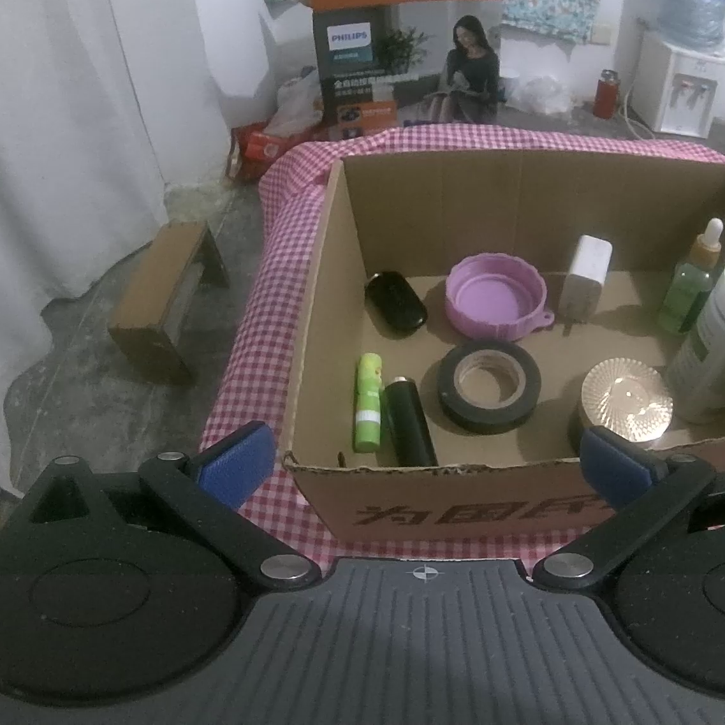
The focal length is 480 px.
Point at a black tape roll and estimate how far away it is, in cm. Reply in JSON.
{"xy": [488, 384], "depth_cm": 29.4}
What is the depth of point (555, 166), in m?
0.31
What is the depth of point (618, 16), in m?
1.39
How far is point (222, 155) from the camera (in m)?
1.26
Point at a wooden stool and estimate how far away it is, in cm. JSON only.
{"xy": [165, 305], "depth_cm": 73.5}
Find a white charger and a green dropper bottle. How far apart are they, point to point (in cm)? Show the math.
White charger: at (586, 276), depth ≈ 30.5 cm
Green dropper bottle: at (691, 282), depth ≈ 28.9 cm
Offset across the image ≈ 7.3 cm
Depth offset = 30.5 − 28.9 = 1.6 cm
Straight-line distance = √(offset across the image² + depth offset²) = √(7.3² + 1.6²) = 7.5 cm
